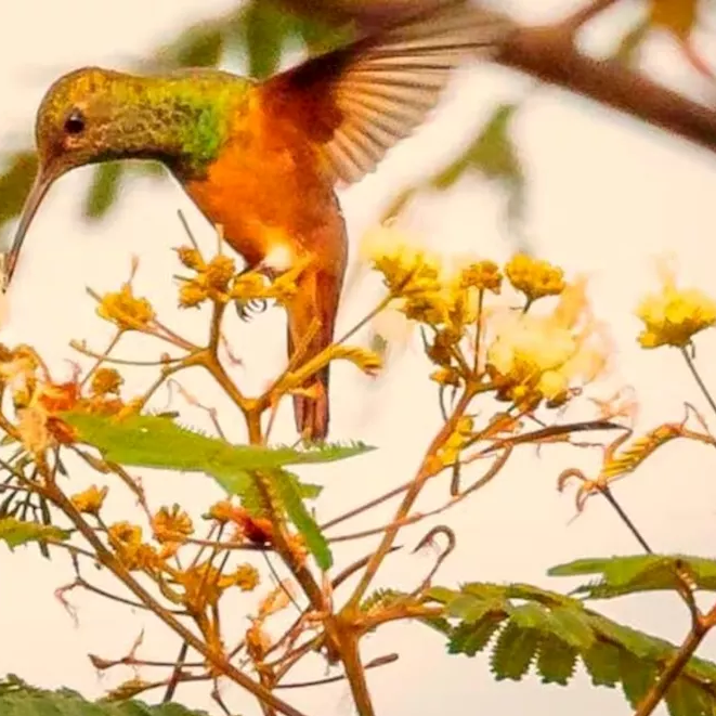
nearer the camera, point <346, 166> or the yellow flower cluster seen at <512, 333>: the yellow flower cluster seen at <512, 333>
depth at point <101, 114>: 56.8 centimetres
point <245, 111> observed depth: 58.6 centimetres
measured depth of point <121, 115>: 57.3 centimetres
